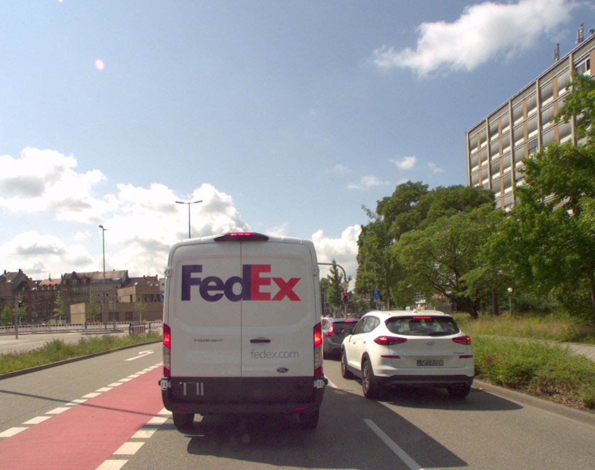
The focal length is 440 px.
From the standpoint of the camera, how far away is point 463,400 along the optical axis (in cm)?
784

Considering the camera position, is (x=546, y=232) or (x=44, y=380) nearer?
(x=44, y=380)

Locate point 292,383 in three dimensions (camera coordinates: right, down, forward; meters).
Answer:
(-0.07, 1.73, 5.01)

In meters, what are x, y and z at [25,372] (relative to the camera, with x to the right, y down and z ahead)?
(-7.50, 3.67, 11.05)

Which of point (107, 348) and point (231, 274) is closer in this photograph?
point (231, 274)

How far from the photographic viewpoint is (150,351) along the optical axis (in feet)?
60.6

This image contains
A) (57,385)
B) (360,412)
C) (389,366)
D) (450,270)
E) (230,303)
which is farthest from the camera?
(450,270)

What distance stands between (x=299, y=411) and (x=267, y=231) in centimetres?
214

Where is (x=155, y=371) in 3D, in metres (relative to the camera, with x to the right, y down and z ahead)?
(-4.07, 3.80, 11.79)

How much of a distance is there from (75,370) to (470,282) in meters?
23.7

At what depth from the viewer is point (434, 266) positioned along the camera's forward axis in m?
32.2

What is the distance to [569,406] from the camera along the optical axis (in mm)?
6909

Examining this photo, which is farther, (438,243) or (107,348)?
(438,243)

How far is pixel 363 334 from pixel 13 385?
26.1 feet

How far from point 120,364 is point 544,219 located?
15923 mm

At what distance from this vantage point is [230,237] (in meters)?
5.35

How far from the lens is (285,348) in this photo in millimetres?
5112

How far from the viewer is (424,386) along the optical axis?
7953 mm

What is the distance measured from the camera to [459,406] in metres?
7.34

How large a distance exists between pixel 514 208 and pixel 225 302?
1792cm

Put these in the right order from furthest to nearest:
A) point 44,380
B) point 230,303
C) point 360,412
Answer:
point 44,380 > point 360,412 > point 230,303

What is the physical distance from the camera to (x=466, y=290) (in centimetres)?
2938

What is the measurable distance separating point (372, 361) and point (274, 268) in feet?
11.5
